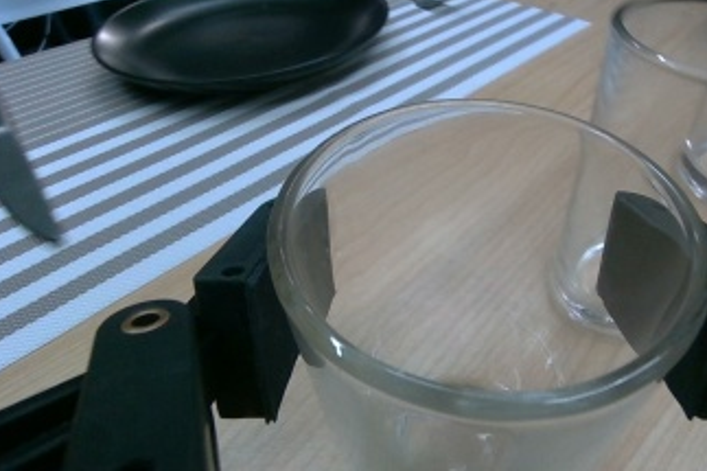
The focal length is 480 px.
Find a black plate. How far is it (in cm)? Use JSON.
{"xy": [246, 33], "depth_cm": 38.1}
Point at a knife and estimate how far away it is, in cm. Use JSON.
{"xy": [7, 171], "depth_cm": 25.6}
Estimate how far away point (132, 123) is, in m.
0.298
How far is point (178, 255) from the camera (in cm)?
21.4
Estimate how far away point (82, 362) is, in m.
0.176
